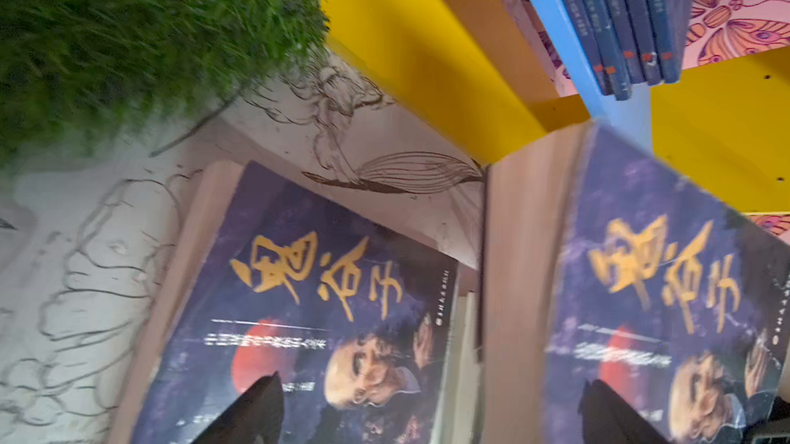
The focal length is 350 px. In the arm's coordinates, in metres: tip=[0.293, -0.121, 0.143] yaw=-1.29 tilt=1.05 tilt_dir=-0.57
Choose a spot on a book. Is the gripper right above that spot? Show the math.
Book: at (298, 291)
Going straight down, the gripper lands at: (234, 343)
Error right in the picture ≈ 0.034 m
Error up in the picture ≈ 0.018 m
Picture right, in the arm's axes = (cos(yaw), sin(yaw)) = (cos(-1.29), sin(-1.29)) = (0.277, -0.961)
Picture up, in the arm's axes = (-sin(yaw), cos(yaw)) = (0.961, 0.277)
Move = error right × picture right + error up × picture up = 0.034 × (0.277, -0.961) + 0.018 × (0.961, 0.277) = (0.027, -0.028) m
Target = tip + move = (0.293, -0.121) + (0.027, -0.028) = (0.320, -0.149) m
Distance to move = √(0.027² + (-0.028)²) = 0.039 m
Lined up (within 0.02 m)? 0.039 ≥ 0.02, so no
